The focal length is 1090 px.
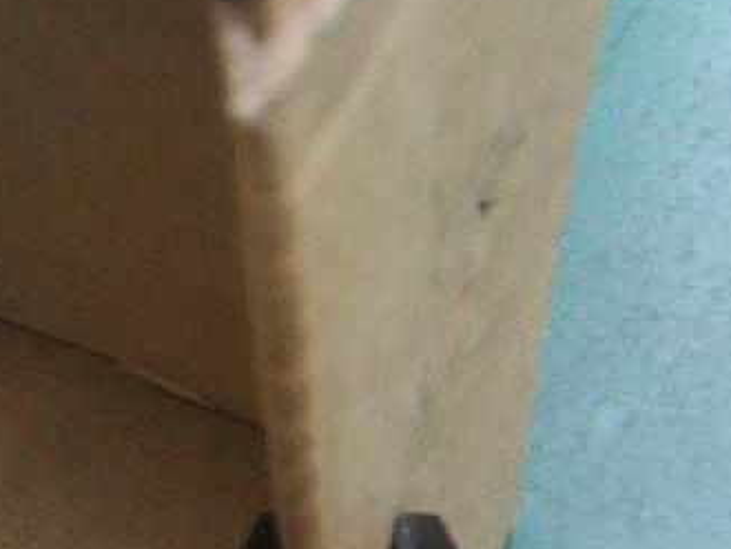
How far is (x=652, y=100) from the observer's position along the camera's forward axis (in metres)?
0.306

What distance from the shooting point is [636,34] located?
321 millimetres

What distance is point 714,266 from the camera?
0.273 metres

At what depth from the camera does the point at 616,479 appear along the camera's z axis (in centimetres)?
24.3

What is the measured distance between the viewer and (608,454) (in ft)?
0.810

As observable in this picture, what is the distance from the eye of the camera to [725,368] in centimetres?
25.6

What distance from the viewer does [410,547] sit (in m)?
0.107

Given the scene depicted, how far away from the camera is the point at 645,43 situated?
319 millimetres

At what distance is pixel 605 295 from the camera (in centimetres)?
27.1

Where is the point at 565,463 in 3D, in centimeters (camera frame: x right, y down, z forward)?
(4.5, 4.3, 24.7)
